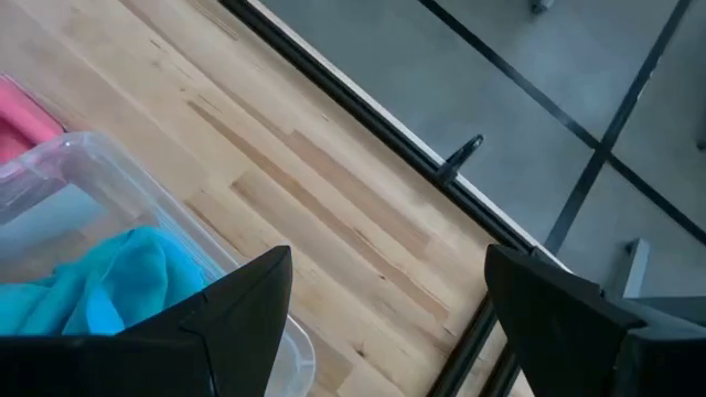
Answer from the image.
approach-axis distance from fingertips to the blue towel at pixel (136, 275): 14.4 cm
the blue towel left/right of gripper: Left
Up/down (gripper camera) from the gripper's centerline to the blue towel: Down
